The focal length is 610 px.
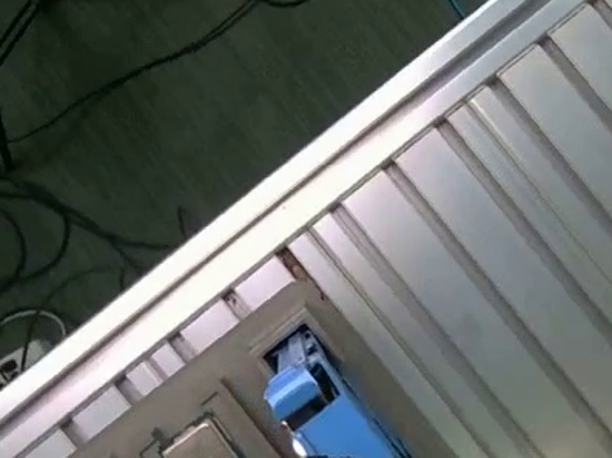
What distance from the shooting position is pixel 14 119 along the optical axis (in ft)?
3.94

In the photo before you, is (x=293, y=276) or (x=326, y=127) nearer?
(x=293, y=276)

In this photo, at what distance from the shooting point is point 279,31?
1224 mm

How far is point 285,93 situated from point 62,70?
44.8cm

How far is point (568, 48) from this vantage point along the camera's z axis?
367 millimetres

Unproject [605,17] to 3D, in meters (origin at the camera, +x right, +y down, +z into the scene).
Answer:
(0.179, -0.126, 0.369)

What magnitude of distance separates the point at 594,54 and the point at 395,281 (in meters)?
0.18

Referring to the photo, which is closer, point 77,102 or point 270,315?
point 270,315

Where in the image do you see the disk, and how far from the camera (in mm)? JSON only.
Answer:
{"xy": [316, 403], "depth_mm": 194}

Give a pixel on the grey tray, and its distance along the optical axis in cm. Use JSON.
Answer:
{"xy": [222, 364], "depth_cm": 34.2}

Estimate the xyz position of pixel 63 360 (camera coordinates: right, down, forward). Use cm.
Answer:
(-14.0, 7.6, 34.7)

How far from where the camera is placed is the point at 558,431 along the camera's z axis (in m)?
0.35

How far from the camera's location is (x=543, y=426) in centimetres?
35.3

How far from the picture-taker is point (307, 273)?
1.167 ft

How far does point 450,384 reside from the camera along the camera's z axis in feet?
1.16

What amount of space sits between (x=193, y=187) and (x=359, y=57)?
419 mm

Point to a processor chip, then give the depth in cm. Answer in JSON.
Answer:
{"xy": [204, 455], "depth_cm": 32.6}

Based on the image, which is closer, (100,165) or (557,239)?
(557,239)

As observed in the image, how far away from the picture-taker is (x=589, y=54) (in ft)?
1.20

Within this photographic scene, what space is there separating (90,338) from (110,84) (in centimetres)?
96.7
